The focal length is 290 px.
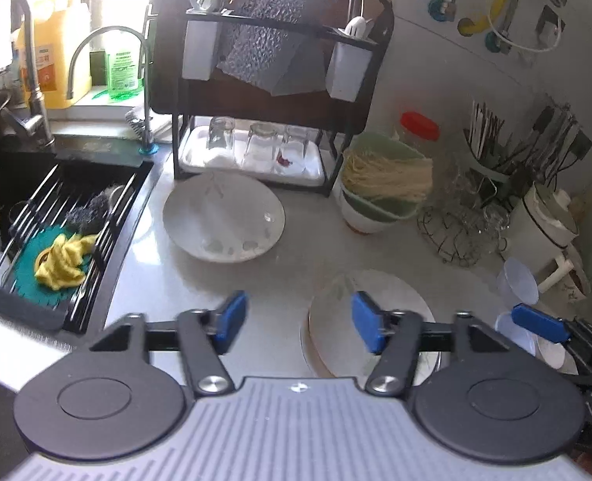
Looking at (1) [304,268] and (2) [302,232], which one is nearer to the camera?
(1) [304,268]

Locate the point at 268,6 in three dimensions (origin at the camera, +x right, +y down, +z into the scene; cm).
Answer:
(-3.7, -30.4, 29.2)

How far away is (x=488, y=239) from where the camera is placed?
47.0 centimetres

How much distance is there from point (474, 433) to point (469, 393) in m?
0.013

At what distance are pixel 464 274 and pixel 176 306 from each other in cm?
51.0

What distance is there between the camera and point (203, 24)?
0.293 metres

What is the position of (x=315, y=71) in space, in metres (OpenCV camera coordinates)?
(0.028, -0.249, 0.384)

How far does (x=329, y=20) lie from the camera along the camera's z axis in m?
0.319

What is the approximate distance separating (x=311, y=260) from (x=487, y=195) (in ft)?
1.715

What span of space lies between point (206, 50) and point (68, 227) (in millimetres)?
404

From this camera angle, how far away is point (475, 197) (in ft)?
1.618

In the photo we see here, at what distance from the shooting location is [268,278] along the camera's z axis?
0.408 m

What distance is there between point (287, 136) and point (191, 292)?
1.069 ft

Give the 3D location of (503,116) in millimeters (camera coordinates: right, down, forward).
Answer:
(524, -306, 556)

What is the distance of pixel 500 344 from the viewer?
70 millimetres

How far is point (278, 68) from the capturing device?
1.211ft

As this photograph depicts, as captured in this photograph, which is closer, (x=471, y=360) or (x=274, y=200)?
(x=471, y=360)

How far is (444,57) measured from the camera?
466 mm

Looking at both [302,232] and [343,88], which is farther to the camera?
[302,232]

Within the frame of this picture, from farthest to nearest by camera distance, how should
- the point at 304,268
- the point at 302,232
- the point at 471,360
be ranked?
the point at 302,232
the point at 304,268
the point at 471,360

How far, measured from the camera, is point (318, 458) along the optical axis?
40 mm

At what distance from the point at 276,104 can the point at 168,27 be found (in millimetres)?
222

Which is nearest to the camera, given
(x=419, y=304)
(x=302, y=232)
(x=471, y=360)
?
(x=471, y=360)
